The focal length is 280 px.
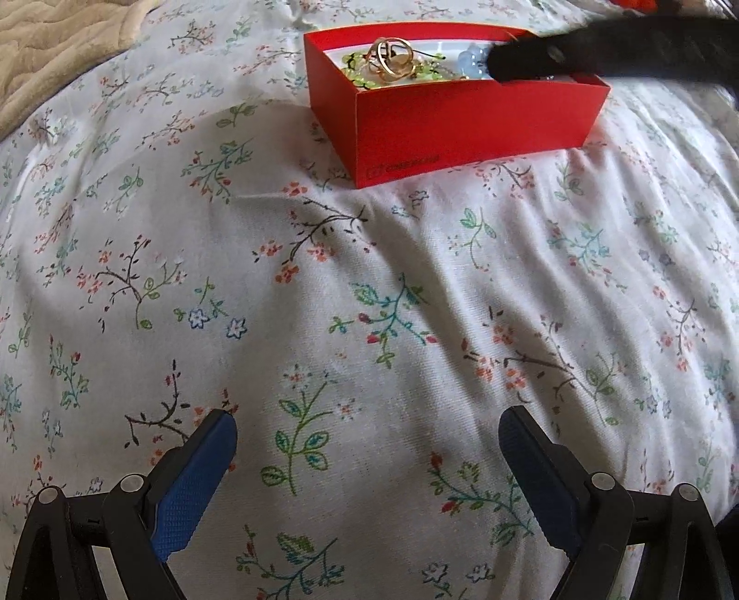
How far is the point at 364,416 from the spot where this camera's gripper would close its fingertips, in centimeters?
1.4

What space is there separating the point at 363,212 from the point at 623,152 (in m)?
0.224

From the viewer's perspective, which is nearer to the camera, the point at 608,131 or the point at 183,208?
the point at 183,208

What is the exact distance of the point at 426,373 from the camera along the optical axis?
12.4 cm

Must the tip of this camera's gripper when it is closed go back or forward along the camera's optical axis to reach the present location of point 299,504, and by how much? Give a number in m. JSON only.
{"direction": "back", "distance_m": 0.028}

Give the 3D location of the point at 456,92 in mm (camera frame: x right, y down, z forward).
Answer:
(39, -99, 126)

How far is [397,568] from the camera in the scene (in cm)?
9.3

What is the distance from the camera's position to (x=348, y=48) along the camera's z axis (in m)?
0.161

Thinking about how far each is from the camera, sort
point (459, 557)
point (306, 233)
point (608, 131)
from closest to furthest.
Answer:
point (459, 557) → point (306, 233) → point (608, 131)

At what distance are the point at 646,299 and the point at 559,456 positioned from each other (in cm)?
13.4

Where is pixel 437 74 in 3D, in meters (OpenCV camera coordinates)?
(0.039, -0.134, 0.154)

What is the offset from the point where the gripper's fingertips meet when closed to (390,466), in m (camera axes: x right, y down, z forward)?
(0.008, 0.021, -0.021)

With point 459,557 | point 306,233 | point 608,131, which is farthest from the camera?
point 608,131

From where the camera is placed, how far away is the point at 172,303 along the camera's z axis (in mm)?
133

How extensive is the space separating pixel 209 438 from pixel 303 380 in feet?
0.142

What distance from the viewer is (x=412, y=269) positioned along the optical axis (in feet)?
0.468

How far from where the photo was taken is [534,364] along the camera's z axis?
0.417ft

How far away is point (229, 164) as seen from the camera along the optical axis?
0.164m

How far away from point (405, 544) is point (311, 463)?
1.80 inches

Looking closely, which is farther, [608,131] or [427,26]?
[608,131]

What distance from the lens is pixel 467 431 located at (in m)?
0.115

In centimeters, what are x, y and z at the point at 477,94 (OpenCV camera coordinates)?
(5.1, -10.3, 12.9)

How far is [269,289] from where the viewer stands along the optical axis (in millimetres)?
137

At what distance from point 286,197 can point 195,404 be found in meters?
0.102

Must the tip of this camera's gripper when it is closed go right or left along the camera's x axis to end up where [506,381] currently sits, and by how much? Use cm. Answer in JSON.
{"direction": "right", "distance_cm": 5.5}

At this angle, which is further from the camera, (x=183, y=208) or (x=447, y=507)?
(x=183, y=208)

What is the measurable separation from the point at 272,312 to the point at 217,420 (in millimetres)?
52
